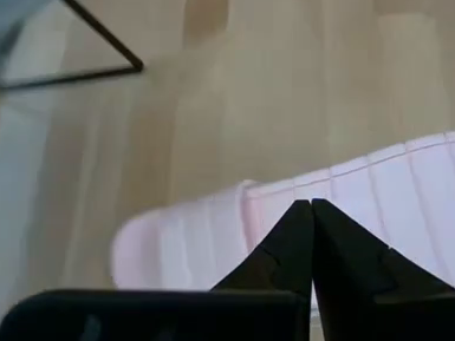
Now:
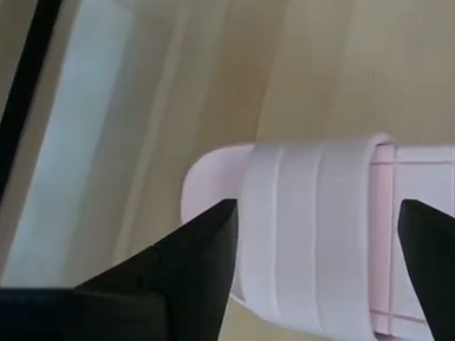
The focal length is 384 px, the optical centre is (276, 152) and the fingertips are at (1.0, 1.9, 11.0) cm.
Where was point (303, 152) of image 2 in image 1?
[197, 203]
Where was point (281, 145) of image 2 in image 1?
[183, 201]
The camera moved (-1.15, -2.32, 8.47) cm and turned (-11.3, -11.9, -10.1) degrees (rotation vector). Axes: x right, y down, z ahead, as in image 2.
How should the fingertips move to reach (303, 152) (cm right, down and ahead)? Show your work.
Same point in image 1: (197, 203)
Lens distortion: small
With the camera's turn undone = (197, 203) rotated by (11.3, 11.9, 10.1) degrees = (277, 119)
Parallax in y = 119 − 152 = -33 px
Pixels from centre = 119 − 152 = -33 px
Depth = (focal length × move down − pixels from centre × move ahead) / parallax = (384 × (-2.32) − (-33) × 8.47) / (-33) = (-890.88 − (-279.51)) / (-33) = -611.37 / (-33) = 18.5 cm
Right of the camera = (x − centre x) × depth / focal length = (303 − 276) × 18.5 / 384 = 1.3 cm
Down from the camera = (y − centre y) × depth / focal length = (152 − 152) × 18.5 / 384 = 0.0 cm
Offset = (right, down, depth) − fingertips = (1.3, 0.0, 18.5) − (1.0, 1.9, 11.0) = (0.3, -1.9, 7.5) cm
If I closed now, would that point be between the fingertips? no
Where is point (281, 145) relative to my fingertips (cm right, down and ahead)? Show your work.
Same point in image 1: (183, 201)
Lens distortion: small
With the camera's turn undone = (183, 201) rotated by (11.3, 11.9, 10.1) degrees = (264, 115)
Parallax in y = 115 − 145 = -30 px
Pixels from centre = 115 − 152 = -37 px
Depth = (focal length × move down − pixels from centre × move ahead) / parallax = (384 × (-2.32) − (-37) × 8.47) / (-30) = (-890.88 − (-313.39)) / (-30) = -577.49 / (-30) = 19.2 cm
Right of the camera = (x − centre x) × depth / focal length = (281 − 276) × 19.2 / 384 = 0.2 cm
Down from the camera = (y − centre y) × depth / focal length = (145 − 152) × 19.2 / 384 = -0.4 cm
Offset = (right, down, depth) − fingertips = (0.2, -0.4, 19.2) − (1.0, 1.9, 11.0) = (-0.8, -2.3, 8.2) cm
If I closed now, would that point be between the fingertips? no
